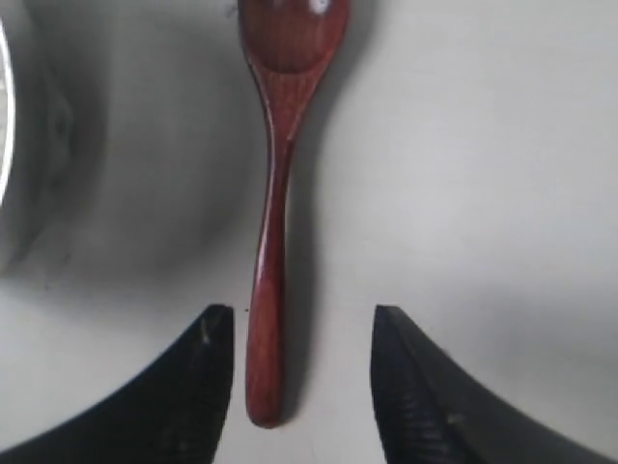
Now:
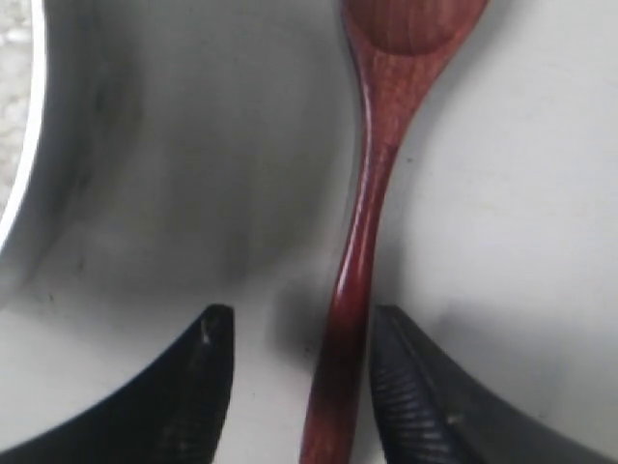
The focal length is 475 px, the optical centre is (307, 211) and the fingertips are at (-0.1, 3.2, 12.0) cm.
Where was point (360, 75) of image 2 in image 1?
[260, 90]
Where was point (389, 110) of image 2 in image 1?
[284, 115]
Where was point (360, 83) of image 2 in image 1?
[261, 96]
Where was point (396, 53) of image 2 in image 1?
[284, 72]
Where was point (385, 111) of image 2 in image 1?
[281, 116]
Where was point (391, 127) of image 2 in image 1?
[287, 127]
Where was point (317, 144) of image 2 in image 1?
[237, 146]
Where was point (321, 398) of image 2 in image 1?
[254, 344]
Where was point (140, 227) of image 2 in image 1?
[108, 223]
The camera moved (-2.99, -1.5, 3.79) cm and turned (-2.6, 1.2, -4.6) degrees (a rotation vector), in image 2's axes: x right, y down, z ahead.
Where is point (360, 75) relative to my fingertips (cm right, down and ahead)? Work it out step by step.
In image 1: (260, 90)
Lens distortion: small
Corrected for the turn = (260, 90) rotated by (2.6, -1.2, 4.6) degrees = (260, 63)
Parallax in x = 260 - 360 = -100 px
Pixels from centre = 260 - 307 = -47 px
Depth = (focal length · move right - pixels from centre · move ahead) / parallax = (475 · (-2.99) - (-47) · 3.79) / (-100) = (-1420.25 - (-178.13)) / (-100) = -1242.12 / (-100) = 12.4 cm
Right of the camera = (x - centre x) · depth / focal length = (360 - 307) · 12.4 / 475 = 1.4 cm
Down from the camera = (y - centre y) · depth / focal length = (75 - 211) · 12.4 / 475 = -3.6 cm
From the fingertips = (right, down, depth) - fingertips = (1.4, -3.6, 12.4) - (-0.1, 3.2, 12.0) = (1.5, -6.8, 0.4) cm
If I closed now, would that point be between the fingertips? no
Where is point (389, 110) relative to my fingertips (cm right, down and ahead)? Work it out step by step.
In image 1: (284, 115)
Lens distortion: small
Corrected for the turn = (284, 115) rotated by (2.6, -1.2, 4.6) degrees = (282, 90)
Parallax in x = 282 - 389 = -107 px
Pixels from centre = 282 - 307 = -25 px
Depth = (focal length · move right - pixels from centre · move ahead) / parallax = (475 · (-2.99) - (-25) · 3.79) / (-107) = (-1420.25 - (-94.75)) / (-107) = -1325.5 / (-107) = 12.4 cm
Right of the camera = (x - centre x) · depth / focal length = (389 - 307) · 12.4 / 475 = 2.1 cm
Down from the camera = (y - centre y) · depth / focal length = (110 - 211) · 12.4 / 475 = -2.6 cm
From the fingertips = (right, down, depth) - fingertips = (2.1, -2.6, 12.4) - (-0.1, 3.2, 12.0) = (2.2, -5.8, 0.4) cm
If I closed now, would that point be between the fingertips? no
